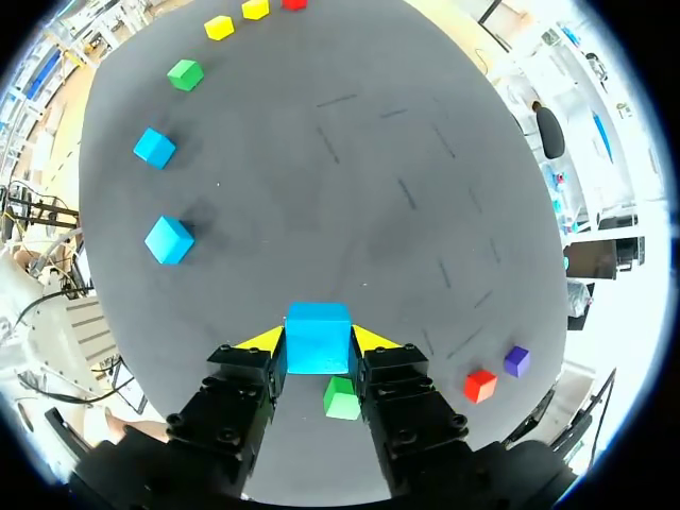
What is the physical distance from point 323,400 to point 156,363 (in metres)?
0.188

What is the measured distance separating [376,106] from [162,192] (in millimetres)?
241

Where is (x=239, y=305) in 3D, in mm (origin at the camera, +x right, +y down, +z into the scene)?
(-76, 51, 183)

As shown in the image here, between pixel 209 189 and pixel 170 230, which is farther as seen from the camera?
pixel 209 189

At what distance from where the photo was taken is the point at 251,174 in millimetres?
188

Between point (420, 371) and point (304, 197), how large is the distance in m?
0.161

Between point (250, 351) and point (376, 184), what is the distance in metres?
0.172

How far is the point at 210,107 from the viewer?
0.187 meters

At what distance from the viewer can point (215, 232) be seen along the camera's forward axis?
0.184m

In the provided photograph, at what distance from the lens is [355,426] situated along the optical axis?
186mm

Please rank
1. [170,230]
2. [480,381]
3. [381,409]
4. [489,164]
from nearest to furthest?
1. [381,409]
2. [170,230]
3. [480,381]
4. [489,164]

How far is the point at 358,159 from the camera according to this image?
7.73 inches

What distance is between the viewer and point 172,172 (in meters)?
0.182

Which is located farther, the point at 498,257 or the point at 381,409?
the point at 498,257

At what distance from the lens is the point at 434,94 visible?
8.16 inches

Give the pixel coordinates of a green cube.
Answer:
(340, 398)

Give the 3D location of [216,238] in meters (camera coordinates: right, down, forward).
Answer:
(-0.097, -0.008, 0.184)

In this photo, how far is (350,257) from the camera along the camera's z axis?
0.192 meters
